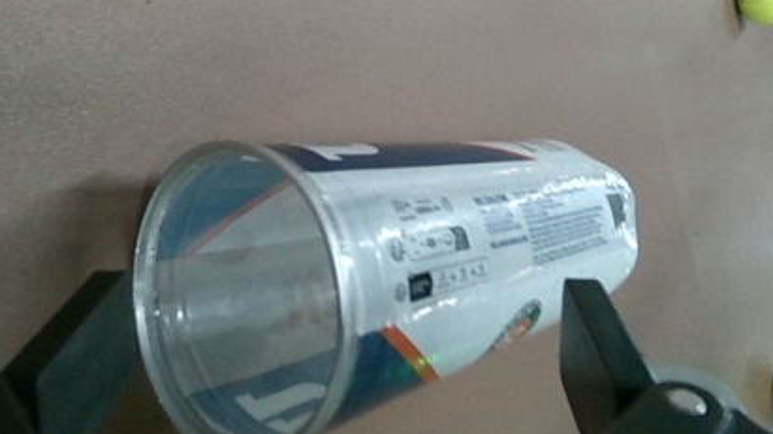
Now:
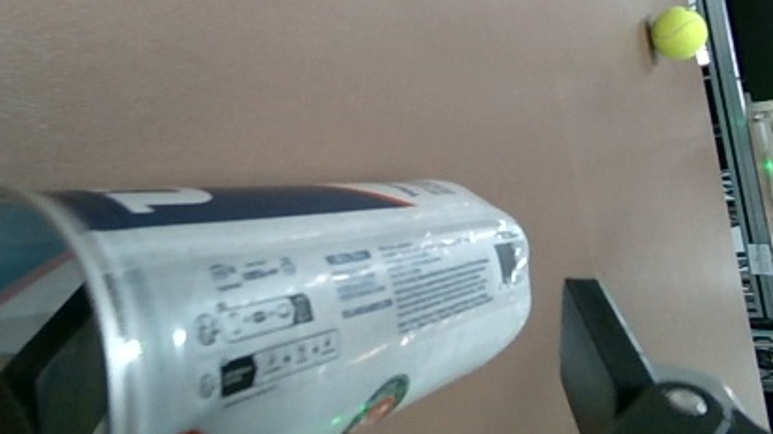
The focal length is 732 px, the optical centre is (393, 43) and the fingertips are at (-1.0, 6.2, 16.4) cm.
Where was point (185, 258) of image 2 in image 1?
[372, 194]
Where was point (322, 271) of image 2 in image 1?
[472, 209]
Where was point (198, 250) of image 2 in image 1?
[380, 189]
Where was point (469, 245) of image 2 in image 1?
[584, 194]
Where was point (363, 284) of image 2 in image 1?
[504, 222]
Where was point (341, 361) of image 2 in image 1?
[492, 283]
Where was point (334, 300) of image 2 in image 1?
[484, 233]
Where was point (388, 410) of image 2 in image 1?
[524, 331]
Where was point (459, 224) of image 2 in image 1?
[574, 176]
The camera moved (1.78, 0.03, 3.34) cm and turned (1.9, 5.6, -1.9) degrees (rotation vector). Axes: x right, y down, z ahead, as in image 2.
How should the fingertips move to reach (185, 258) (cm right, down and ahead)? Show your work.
Same point in image 1: (372, 194)
Lens distortion: small
Without the rotation = (372, 194) rotated by (-1.9, -5.6, 1.9) degrees = (294, 219)
Parallax in x = 294 - 185 = 109 px
Pixels from centre = 294 - 393 = -99 px
Depth = (focal length * move right - pixels from centre * move ahead) / parallax = (732 * 1.78 - (-99) * 3.34) / 109 = (1302.96 - (-330.66)) / 109 = 1633.62 / 109 = 15.0 cm
Right of the camera = (x - centre x) * depth / focal length = (185 - 393) * 15.0 / 732 = -4.3 cm
Down from the camera = (y - centre y) * depth / focal length = (258 - 43) * 15.0 / 732 = 4.4 cm
Offset = (right, down, depth) - fingertips = (-4.3, 4.4, 15.0) - (-1.0, 6.2, 16.4) = (-3.3, -1.8, -1.4) cm
Between the fingers? no
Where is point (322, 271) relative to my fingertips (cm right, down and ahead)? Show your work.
Same point in image 1: (472, 209)
Lens distortion: small
Without the rotation = (472, 209) rotated by (-1.9, -5.6, 1.9) degrees = (395, 235)
Parallax in x = 395 - 322 = 73 px
Pixels from centre = 395 - 393 = 2 px
Depth = (focal length * move right - pixels from centre * move ahead) / parallax = (732 * 1.78 - 2 * 3.34) / 73 = (1302.96 - 6.68) / 73 = 1296.28 / 73 = 17.8 cm
Right of the camera = (x - centre x) * depth / focal length = (322 - 393) * 17.8 / 732 = -1.7 cm
Down from the camera = (y - centre y) * depth / focal length = (271 - 43) * 17.8 / 732 = 5.5 cm
Offset = (right, down, depth) - fingertips = (-1.7, 5.5, 17.8) - (-1.0, 6.2, 16.4) = (-0.7, -0.7, 1.4) cm
Between the fingers? maybe
